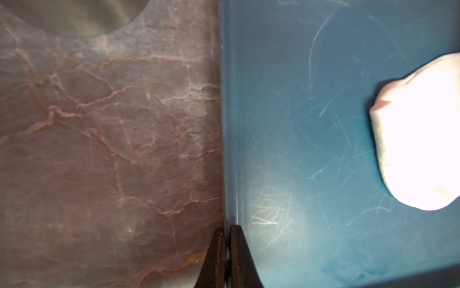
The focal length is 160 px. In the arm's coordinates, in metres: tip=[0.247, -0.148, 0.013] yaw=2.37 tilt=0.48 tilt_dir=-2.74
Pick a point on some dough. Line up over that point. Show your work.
Dough: at (414, 112)
Spot straight below the gripper: (228, 233)
Offset right in the image ~ 0.117 m
Offset up in the image ~ 0.068 m
Image right, in the arm's axes = (cos(yaw), sin(yaw)) = (cos(2.37), sin(2.37)) = (-0.717, 0.697)
Image up, in the arm's axes = (-sin(yaw), cos(yaw)) = (-0.697, -0.717)
Move = offset right * image right + offset up * image up = 0.117 * (-0.717, 0.697) + 0.068 * (-0.697, -0.717) = (-0.131, 0.033) m
Goal = tip + move = (0.247, -0.148) + (-0.131, 0.033) = (0.116, -0.115) m
Distance to move = sqrt((-0.131)**2 + 0.033**2) = 0.135 m
Lined up already (within 0.02 m)? 0.135 >= 0.02, so no
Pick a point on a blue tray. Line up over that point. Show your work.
Blue tray: at (310, 57)
Spot straight below the gripper: (228, 233)
Offset right in the image ~ 0.050 m
Offset up in the image ~ 0.098 m
Image right, in the arm's axes = (cos(yaw), sin(yaw)) = (cos(2.37), sin(2.37)) = (-0.717, 0.697)
Image up, in the arm's axes = (-sin(yaw), cos(yaw)) = (-0.697, -0.717)
Move = offset right * image right + offset up * image up = 0.050 * (-0.717, 0.697) + 0.098 * (-0.697, -0.717) = (-0.104, -0.035) m
Goal = tip + move = (0.247, -0.148) + (-0.104, -0.035) = (0.143, -0.183) m
Distance to move = sqrt((-0.104)**2 + (-0.035)**2) = 0.110 m
Lined up already (within 0.02 m)? 0.110 >= 0.02, so no
